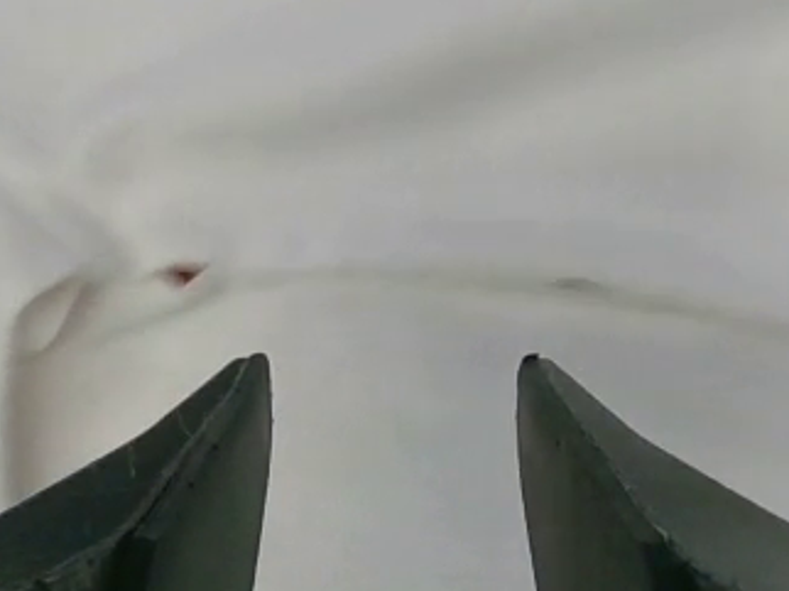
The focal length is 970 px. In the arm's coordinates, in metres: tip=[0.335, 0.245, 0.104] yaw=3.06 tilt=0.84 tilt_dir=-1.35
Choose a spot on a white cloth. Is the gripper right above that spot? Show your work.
White cloth: pixel (780, 141)
Spot straight below the gripper: (512, 309)
Error right in the picture ≈ 0.060 m
Error up in the picture ≈ 0.040 m
Picture right, in the arm's axes = (cos(yaw), sin(yaw)) = (cos(3.06), sin(3.06)) = (-0.997, 0.082)
Picture up, in the arm's axes = (-sin(yaw), cos(yaw)) = (-0.082, -0.997)
Move = error right · picture right + error up · picture up = 0.060 · (-0.997, 0.082) + 0.040 · (-0.082, -0.997) = (-0.063, -0.035) m
New position = tip + move = (0.335, 0.245) + (-0.063, -0.035) = (0.272, 0.210) m
Distance to move = √((-0.063)² + (-0.035)²) = 0.072 m
Lined up (within 0.02 m)? 0.072 ≥ 0.02, so no
